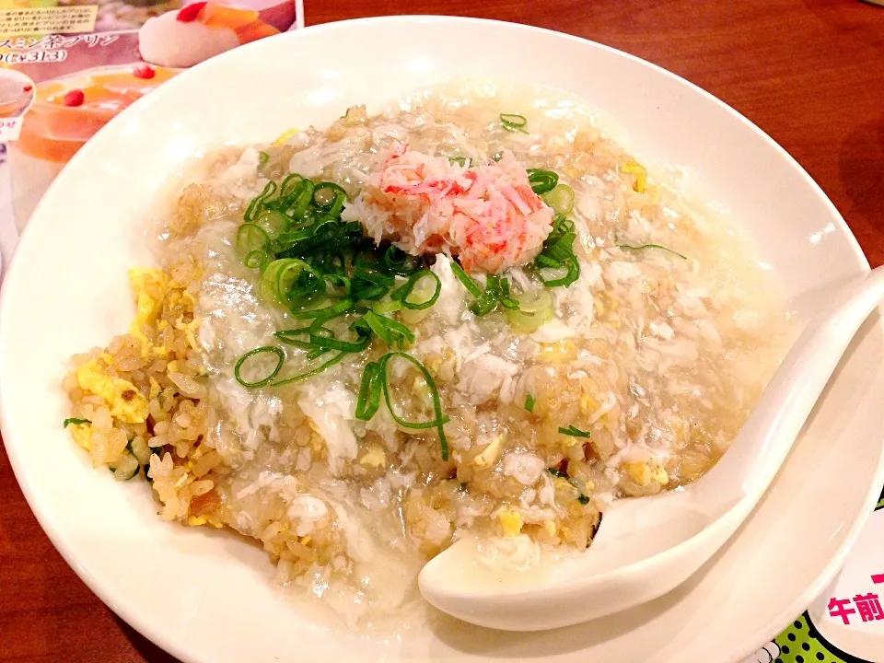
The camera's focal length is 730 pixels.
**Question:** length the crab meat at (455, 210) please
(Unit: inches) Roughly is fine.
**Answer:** ~2 inches

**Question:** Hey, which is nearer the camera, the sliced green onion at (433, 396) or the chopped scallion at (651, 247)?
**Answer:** The sliced green onion

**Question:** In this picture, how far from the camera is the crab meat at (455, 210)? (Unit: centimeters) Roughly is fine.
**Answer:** ~18 centimeters

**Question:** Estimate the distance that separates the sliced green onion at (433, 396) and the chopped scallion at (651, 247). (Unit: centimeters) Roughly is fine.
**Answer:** ~9 centimeters

